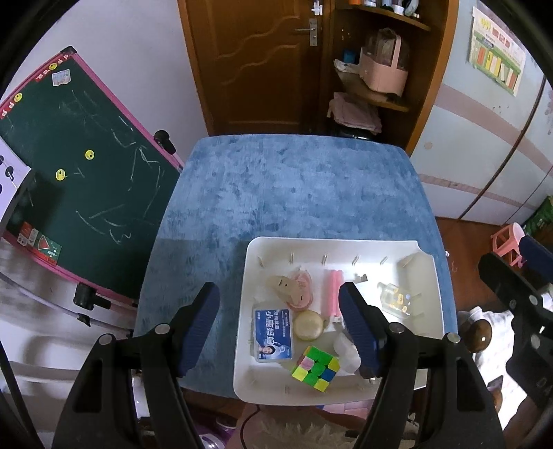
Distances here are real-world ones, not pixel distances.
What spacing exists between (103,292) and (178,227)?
27.1 centimetres

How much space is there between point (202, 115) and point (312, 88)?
817mm

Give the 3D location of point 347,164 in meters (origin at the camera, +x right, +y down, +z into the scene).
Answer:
(0.183, -0.174, 0.515)

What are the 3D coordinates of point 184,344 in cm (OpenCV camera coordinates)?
(-3.7, 4.4, 6.9)

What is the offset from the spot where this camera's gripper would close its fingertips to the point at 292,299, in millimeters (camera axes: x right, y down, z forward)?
(24, 74, 194)

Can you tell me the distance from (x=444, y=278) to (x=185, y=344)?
0.488 metres

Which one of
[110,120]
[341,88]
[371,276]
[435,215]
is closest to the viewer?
[371,276]

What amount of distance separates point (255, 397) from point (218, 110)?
1634 millimetres

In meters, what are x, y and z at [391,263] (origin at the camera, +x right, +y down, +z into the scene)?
(0.221, 0.062, 0.370)

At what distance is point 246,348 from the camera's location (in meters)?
0.278

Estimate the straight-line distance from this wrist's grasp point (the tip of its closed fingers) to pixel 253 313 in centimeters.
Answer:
20.5

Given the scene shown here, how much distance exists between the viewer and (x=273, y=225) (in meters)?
0.428

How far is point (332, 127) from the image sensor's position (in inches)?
45.89

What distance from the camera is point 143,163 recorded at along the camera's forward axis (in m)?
0.537

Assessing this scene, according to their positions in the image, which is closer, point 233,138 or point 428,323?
point 428,323

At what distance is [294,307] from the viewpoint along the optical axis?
328 mm

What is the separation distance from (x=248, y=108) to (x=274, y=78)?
306 millimetres

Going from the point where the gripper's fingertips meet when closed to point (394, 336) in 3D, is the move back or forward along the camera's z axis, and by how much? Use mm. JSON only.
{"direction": "back", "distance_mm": 65}

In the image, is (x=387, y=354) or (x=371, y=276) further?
(x=371, y=276)

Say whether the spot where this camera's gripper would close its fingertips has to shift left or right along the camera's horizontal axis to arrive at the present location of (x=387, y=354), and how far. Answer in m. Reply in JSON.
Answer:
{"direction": "right", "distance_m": 0.041}

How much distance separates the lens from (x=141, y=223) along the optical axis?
0.529m

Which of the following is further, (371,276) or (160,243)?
(160,243)

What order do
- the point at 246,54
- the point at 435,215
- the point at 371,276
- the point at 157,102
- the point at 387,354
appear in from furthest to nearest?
the point at 435,215 → the point at 246,54 → the point at 157,102 → the point at 371,276 → the point at 387,354

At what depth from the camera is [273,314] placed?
1.011ft

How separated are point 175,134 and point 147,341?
52.04 inches

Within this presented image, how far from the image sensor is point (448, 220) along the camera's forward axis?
3.880 ft

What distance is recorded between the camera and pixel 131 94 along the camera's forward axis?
63.1 cm
